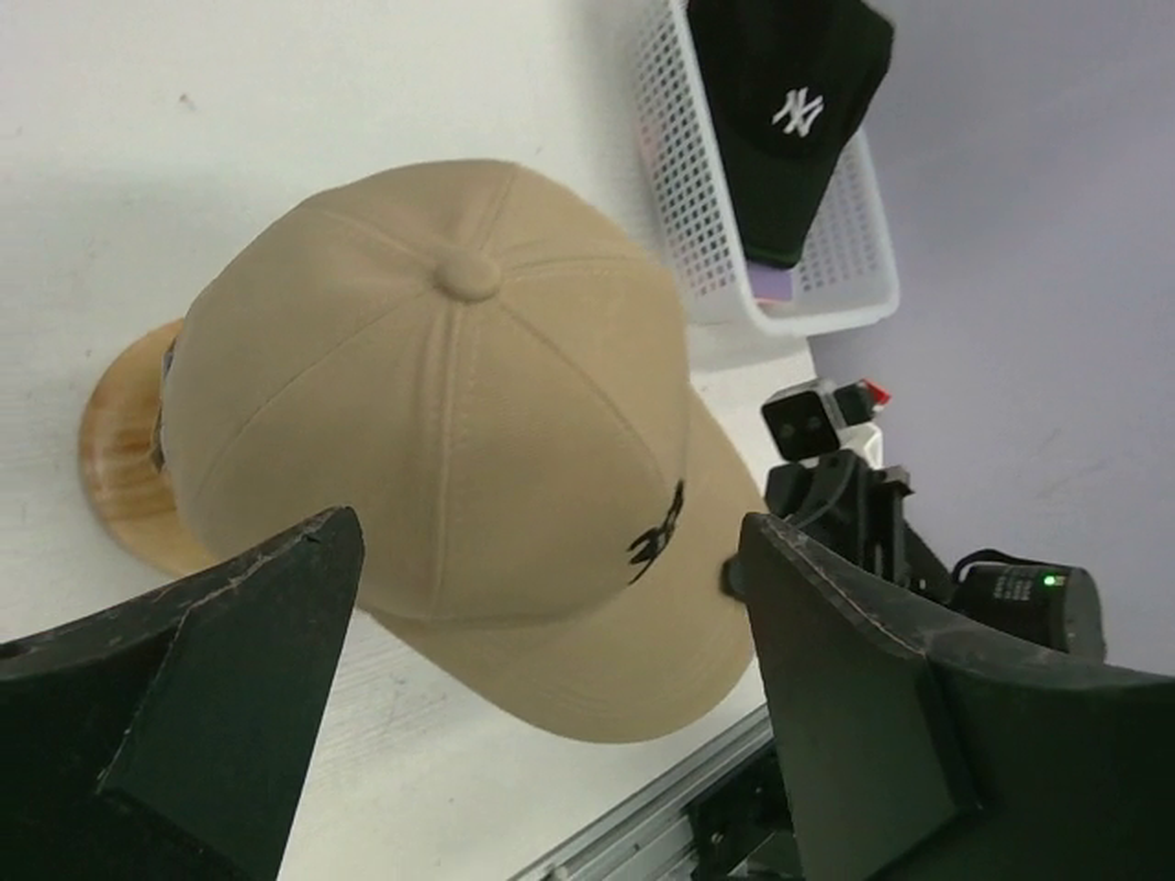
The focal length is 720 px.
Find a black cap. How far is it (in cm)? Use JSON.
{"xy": [794, 68], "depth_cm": 56.7}
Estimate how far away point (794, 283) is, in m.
0.776
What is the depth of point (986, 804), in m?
0.062
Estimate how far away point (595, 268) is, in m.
0.212
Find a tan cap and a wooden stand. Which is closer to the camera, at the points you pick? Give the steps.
Tan cap: pixel (443, 349), depth ≈ 19.4 cm
Wooden stand: pixel (129, 490), depth ≈ 36.0 cm
Compare the depths: 19.4 < 36.0
Answer: tan cap
